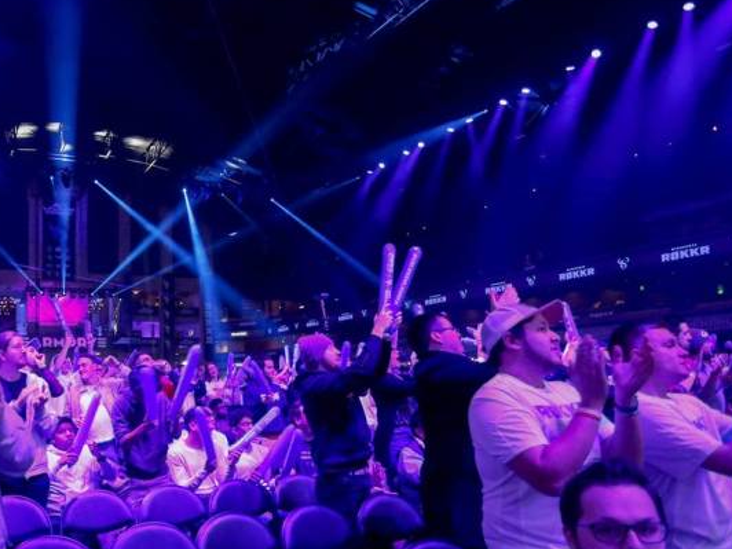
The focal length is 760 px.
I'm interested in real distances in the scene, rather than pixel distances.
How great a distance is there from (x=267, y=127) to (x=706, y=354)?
13.2m

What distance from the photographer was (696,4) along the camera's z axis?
12.1m

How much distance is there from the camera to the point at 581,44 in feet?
41.8

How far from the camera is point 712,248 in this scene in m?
13.9

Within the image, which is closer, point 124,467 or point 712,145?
point 124,467

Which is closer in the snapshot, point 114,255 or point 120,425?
point 120,425

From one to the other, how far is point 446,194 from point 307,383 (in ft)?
52.1

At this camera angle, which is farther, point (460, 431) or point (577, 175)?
point (577, 175)

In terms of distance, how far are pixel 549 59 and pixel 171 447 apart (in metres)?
9.65

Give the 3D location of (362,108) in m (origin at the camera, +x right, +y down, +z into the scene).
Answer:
(-0.09, -3.58, 16.54)

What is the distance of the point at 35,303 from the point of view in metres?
21.4

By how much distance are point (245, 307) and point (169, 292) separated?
3825mm

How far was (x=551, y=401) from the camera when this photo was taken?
2.63 metres

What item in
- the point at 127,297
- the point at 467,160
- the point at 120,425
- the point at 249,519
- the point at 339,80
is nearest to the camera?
the point at 249,519

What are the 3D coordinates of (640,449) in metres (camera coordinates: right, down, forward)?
(0.86, 0.55, 2.50)

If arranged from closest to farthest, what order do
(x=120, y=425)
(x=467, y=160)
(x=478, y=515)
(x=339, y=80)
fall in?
1. (x=478, y=515)
2. (x=120, y=425)
3. (x=339, y=80)
4. (x=467, y=160)

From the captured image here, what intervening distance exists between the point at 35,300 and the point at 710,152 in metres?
17.6

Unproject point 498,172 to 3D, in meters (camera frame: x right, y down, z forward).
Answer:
(3.11, -2.40, 18.42)

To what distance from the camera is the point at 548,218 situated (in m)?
19.0

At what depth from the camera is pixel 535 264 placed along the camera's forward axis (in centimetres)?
1813

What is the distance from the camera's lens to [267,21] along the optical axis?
1415 cm

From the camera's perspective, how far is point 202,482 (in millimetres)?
6549

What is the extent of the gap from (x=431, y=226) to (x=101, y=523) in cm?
1696
